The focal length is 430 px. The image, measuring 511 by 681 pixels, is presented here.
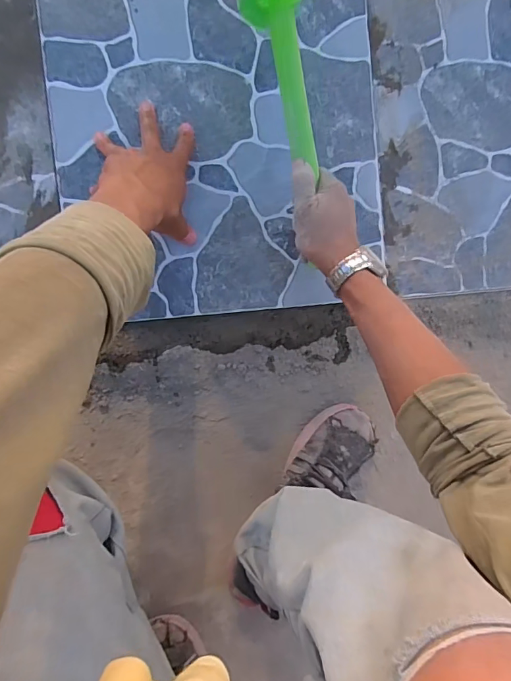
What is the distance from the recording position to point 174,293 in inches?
21.38

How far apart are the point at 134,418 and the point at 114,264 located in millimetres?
332

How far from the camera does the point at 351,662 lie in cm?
24.5

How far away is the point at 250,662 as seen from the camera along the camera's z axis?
61.4 cm

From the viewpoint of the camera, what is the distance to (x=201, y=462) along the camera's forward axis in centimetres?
59.7

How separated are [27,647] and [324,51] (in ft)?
2.284

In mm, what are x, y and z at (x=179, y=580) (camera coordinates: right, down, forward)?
(-104, 329, 600)

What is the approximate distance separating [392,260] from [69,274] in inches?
17.49

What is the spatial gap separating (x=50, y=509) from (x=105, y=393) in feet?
0.593

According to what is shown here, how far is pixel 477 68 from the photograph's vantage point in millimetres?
572

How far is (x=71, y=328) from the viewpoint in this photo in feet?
0.760

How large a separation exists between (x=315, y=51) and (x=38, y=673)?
0.697 m

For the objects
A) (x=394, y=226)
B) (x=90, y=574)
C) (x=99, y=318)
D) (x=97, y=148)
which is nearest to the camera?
(x=99, y=318)

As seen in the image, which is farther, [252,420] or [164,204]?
[252,420]

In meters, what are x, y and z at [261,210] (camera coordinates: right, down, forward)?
(0.007, -0.167, 0.551)

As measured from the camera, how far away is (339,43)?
0.549 metres

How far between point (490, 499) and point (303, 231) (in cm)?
29.1

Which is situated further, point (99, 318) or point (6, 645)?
point (6, 645)

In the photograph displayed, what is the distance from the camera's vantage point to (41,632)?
14.12 inches

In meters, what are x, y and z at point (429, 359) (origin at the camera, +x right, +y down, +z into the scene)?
(0.159, 0.017, 0.390)

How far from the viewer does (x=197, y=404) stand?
586 millimetres

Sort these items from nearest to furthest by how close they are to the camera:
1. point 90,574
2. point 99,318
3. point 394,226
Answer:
point 99,318 < point 90,574 < point 394,226

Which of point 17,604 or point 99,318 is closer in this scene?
point 99,318
